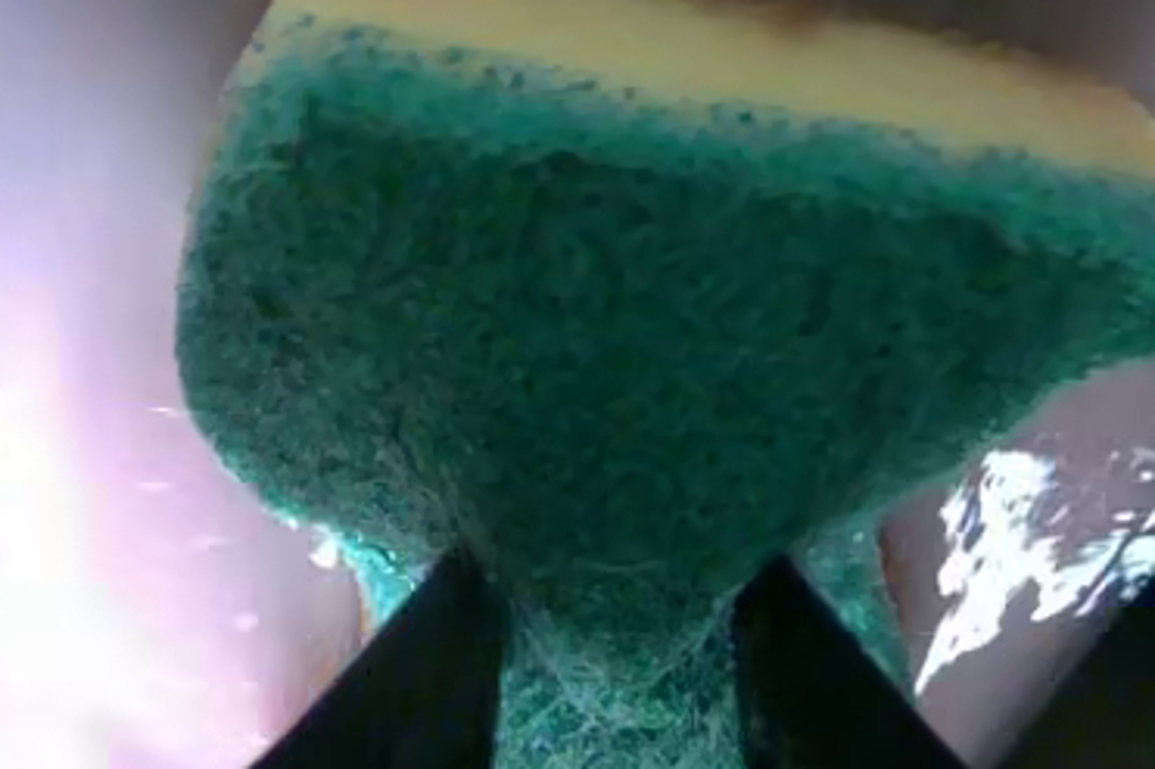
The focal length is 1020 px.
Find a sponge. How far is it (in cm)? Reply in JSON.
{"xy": [664, 244], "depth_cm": 6.4}
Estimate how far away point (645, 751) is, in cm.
9.3
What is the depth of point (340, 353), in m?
0.072
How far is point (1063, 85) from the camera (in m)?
0.081
